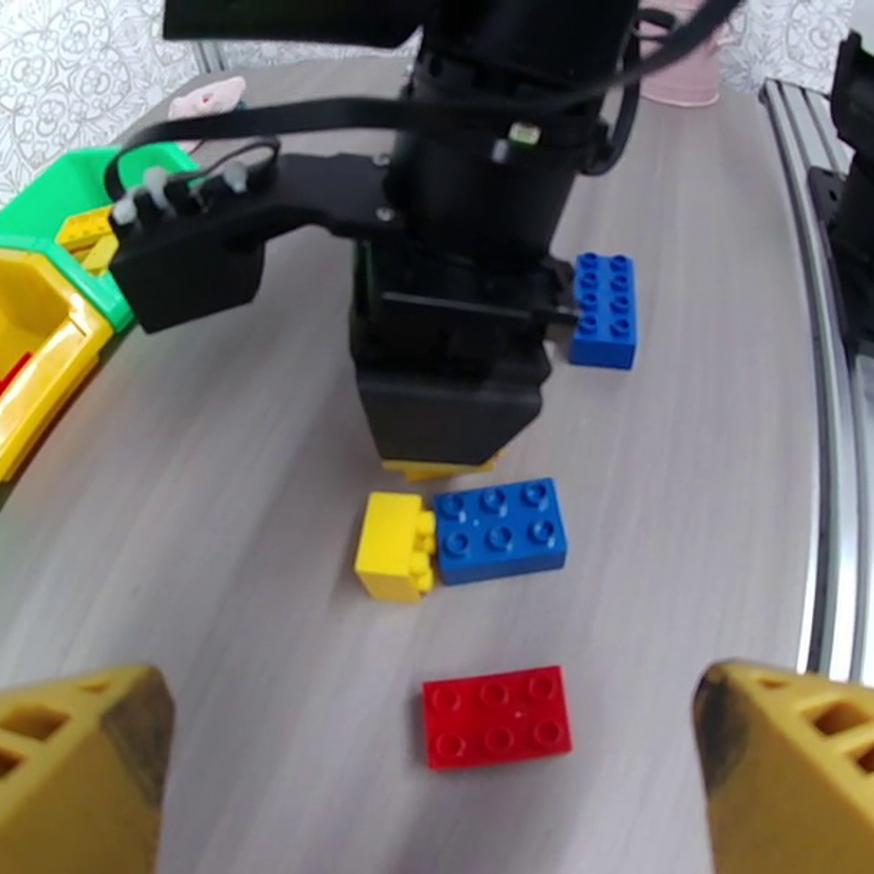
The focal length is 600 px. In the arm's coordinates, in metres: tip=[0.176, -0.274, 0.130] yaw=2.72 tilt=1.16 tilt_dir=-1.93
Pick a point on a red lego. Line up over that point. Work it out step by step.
Red lego: at (496, 718)
Going straight down, the gripper lands at: (472, 763)
Gap right in the image ≈ 0.010 m
Gap up in the image ≈ 0.015 m
Image right, in the arm's axes = (cos(yaw), sin(yaw)) = (cos(2.72), sin(2.72)) = (-0.912, 0.409)
Image up, in the arm's axes = (-sin(yaw), cos(yaw)) = (-0.409, -0.912)
Move = gap right × image right + gap up × image up = 0.010 × (-0.912, 0.409) + 0.015 × (-0.409, -0.912) = (-0.015, -0.010) m
New position = tip + move = (0.176, -0.274) + (-0.015, -0.010) = (0.161, -0.284) m
Distance to move = √((-0.015)² + (-0.010)²) = 0.018 m
Already lined up (within 0.02 m)? 0.018 < 0.02, so yes
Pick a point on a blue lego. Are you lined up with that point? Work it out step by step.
Blue lego: at (499, 529)
Going straight down, the gripper lands at: (472, 763)
Gap right in the image ≈ 0.013 m
Gap up in the image ≈ 0.085 m
Image right, in the arm's axes = (cos(yaw), sin(yaw)) = (cos(2.72), sin(2.72)) = (-0.912, 0.409)
Image up, in the arm's axes = (-sin(yaw), cos(yaw)) = (-0.409, -0.912)
Move = gap right × image right + gap up × image up = 0.013 × (-0.912, 0.409) + 0.085 × (-0.409, -0.912) = (-0.047, -0.072) m
New position = tip + move = (0.176, -0.274) + (-0.047, -0.072) = (0.129, -0.346) m
Distance to move = √((-0.047)² + (-0.072)²) = 0.086 m
Lined up (within 0.02 m)? 0.086 ≥ 0.02, so no
